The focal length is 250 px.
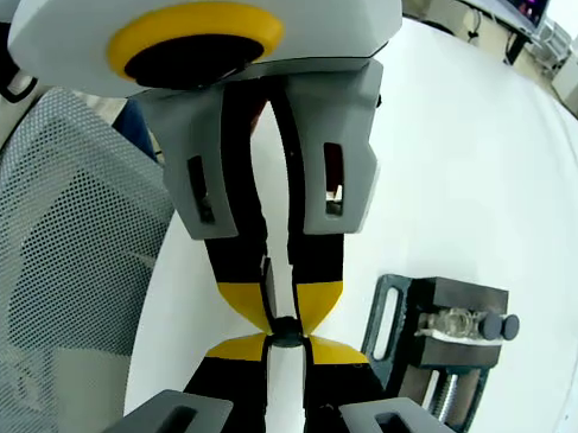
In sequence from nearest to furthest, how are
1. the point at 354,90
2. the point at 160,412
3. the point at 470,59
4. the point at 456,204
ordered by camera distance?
the point at 160,412, the point at 354,90, the point at 456,204, the point at 470,59

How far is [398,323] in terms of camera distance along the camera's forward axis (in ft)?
0.564

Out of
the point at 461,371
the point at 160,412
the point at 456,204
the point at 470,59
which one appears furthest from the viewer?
the point at 470,59

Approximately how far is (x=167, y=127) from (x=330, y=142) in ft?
0.186

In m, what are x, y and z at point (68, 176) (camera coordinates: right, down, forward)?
(-0.172, -0.032, 0.139)

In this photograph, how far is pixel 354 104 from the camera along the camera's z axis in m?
0.072

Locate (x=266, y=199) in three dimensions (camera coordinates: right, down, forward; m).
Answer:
(-0.019, -0.014, 0.217)

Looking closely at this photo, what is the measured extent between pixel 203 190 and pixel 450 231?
0.712 ft

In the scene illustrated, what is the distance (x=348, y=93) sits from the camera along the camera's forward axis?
2.77 inches

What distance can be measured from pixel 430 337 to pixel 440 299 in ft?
0.087

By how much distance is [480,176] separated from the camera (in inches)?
8.84

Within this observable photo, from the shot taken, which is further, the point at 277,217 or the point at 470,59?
the point at 470,59

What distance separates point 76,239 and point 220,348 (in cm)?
17.0

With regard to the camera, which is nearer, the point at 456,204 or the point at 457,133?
the point at 456,204

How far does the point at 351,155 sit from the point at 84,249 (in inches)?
8.60

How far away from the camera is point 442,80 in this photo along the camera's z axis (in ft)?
0.928

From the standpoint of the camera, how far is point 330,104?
0.238 feet

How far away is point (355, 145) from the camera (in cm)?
7.8

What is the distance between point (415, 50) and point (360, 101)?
1.265 ft

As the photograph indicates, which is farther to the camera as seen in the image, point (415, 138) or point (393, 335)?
point (415, 138)

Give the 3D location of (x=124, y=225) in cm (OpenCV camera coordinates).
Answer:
(-14.9, 0.9, 19.3)

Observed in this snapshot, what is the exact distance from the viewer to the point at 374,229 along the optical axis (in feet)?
0.675

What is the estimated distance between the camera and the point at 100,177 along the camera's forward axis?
163 millimetres
